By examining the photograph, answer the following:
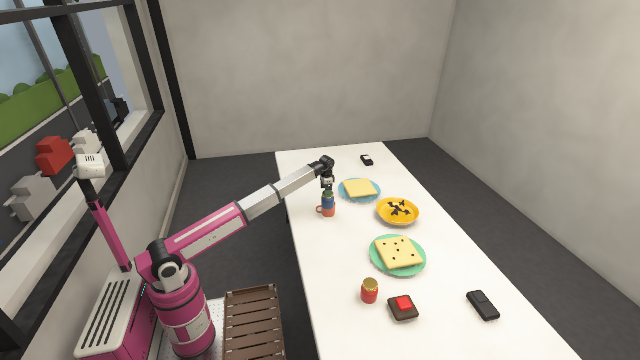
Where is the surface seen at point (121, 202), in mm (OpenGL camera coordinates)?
(-1398, -159, -2130)

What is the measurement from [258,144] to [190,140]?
859 millimetres

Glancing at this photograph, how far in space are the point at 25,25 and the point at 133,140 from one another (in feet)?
3.07

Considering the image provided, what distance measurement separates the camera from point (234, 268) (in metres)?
2.48

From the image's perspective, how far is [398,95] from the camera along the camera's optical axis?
13.824 ft

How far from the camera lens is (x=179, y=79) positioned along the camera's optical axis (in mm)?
3491

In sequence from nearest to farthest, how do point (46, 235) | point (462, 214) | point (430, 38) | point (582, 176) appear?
point (46, 235) < point (582, 176) < point (462, 214) < point (430, 38)

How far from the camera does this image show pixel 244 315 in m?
1.84

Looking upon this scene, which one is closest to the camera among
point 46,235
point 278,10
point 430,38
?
point 46,235

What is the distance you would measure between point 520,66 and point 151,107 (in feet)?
11.96

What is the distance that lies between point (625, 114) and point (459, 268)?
1.84 meters

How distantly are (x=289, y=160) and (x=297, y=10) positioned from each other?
1.95 m

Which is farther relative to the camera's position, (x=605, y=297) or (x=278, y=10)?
(x=278, y=10)

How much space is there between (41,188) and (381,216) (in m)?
1.86

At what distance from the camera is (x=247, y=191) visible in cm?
341.2

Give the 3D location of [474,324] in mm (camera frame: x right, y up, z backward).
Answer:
(661, -619, -1294)

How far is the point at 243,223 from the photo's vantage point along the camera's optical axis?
1.47 m

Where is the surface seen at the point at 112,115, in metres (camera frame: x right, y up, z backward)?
(-1.715, 0.533, -2.499)

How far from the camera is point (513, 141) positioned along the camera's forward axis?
3129 millimetres

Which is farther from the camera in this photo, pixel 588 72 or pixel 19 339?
pixel 588 72

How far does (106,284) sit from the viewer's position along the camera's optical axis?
1502 mm

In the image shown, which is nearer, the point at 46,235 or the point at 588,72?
the point at 46,235

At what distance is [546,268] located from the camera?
2505 millimetres
